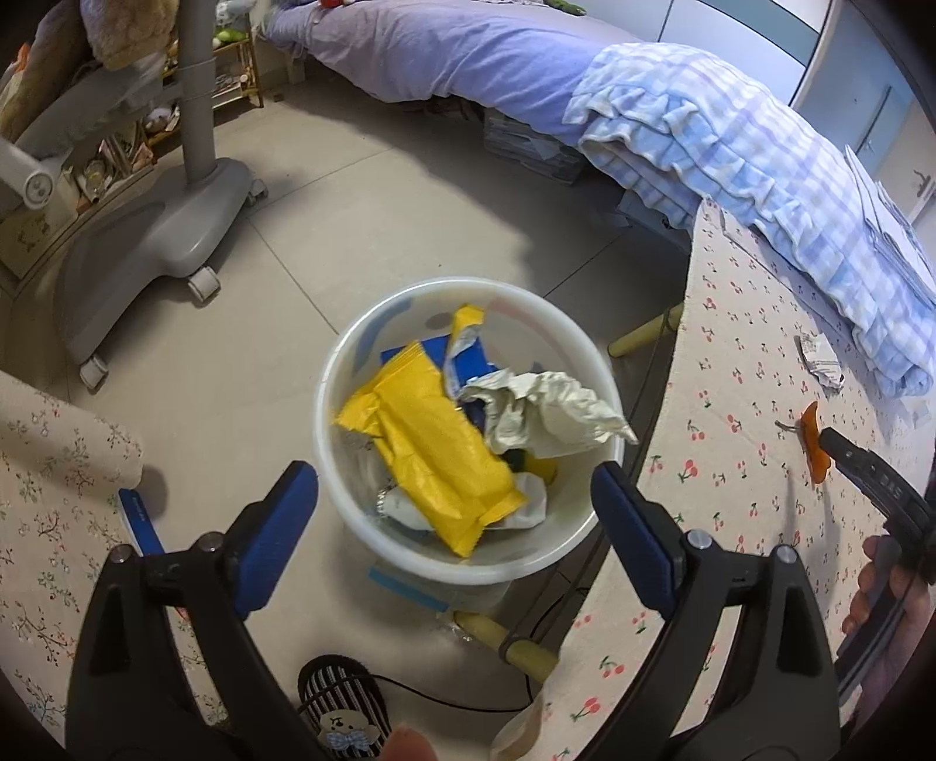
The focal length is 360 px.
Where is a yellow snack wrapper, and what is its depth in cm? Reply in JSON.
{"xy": [437, 455], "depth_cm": 20.2}
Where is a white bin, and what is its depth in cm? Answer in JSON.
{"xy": [525, 331], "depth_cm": 25.7}
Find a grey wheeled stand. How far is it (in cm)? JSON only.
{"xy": [167, 230], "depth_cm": 49.8}
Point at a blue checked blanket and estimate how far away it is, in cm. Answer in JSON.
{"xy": [680, 127], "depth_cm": 30.4}
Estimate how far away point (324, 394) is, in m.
0.19
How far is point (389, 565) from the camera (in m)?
0.31
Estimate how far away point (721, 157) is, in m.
0.30
